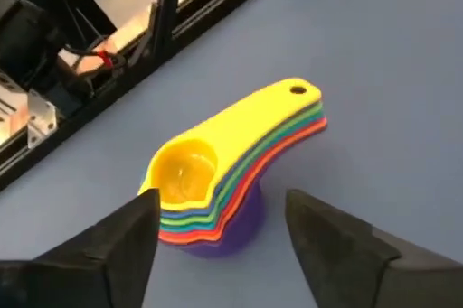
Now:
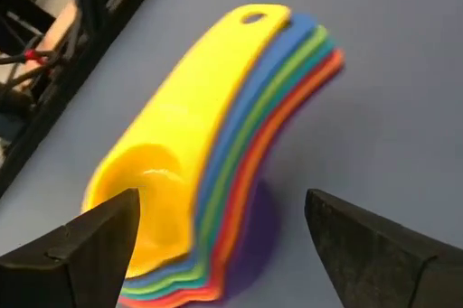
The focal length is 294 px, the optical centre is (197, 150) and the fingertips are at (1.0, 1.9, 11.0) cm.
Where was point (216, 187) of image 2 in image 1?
[234, 180]
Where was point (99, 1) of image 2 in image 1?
[167, 28]
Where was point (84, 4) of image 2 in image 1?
[156, 29]
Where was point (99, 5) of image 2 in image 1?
[166, 31]
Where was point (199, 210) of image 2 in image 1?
[219, 187]
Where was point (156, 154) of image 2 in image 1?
[203, 147]
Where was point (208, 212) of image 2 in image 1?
[224, 190]
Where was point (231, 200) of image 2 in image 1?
[239, 187]
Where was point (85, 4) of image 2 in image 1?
[156, 29]
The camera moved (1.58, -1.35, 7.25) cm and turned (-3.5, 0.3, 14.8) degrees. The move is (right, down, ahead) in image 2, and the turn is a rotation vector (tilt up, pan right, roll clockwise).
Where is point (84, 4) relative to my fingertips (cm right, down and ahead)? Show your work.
Same point in image 1: (156, 29)
Lens distortion: small
Without the rotation = (156, 29) rotated by (3.5, -0.3, -14.8) degrees = (121, 23)
Shift in x = 121 − 84 = 37 px
Pixels from centre = 121 − 197 = -76 px
Depth = (focal length × move right − pixels from centre × move ahead) ÷ shift = (294 × 1.58 − (-76) × 7.25) ÷ 37 = (464.52 − (-551)) ÷ 37 = 1015.52 ÷ 37 = 27.4 cm
Right of the camera = (x − centre x) × depth ÷ focal length = (84 − 197) × 27.4 ÷ 294 = -10.5 cm
Down from the camera = (y − centre y) × depth ÷ focal length = (4 − 150) × 27.4 ÷ 294 = -13.6 cm
From the fingertips = (right, down, depth) − fingertips = (-10.5, -13.6, 27.4) − (1.0, 1.9, 11.0) = (-11.5, -15.5, 16.4) cm
Between the fingers? no
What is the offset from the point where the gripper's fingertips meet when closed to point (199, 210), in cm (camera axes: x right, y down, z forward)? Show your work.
Same point in image 1: (219, 187)
Lens distortion: small
Without the rotation = (219, 187) rotated by (3.5, -0.3, -14.8) degrees = (224, 162)
Shift in y = 162 − 210 = -48 px
Pixels from centre = 162 − 150 = 12 px
Depth = (focal length × move down − pixels from centre × move ahead) ÷ shift = (294 × (-1.35) − 12 × 7.25) ÷ (-48) = (-396.9 − 87) ÷ (-48) = -483.9 ÷ (-48) = 10.1 cm
Right of the camera = (x − centre x) × depth ÷ focal length = (199 − 197) × 10.1 ÷ 294 = 0.1 cm
Down from the camera = (y − centre y) × depth ÷ focal length = (210 − 150) × 10.1 ÷ 294 = 2.1 cm
From the fingertips = (right, down, depth) − fingertips = (0.1, 2.1, 10.1) − (1.0, 1.9, 11.0) = (-0.9, 0.2, -0.9) cm
Between the fingers? yes
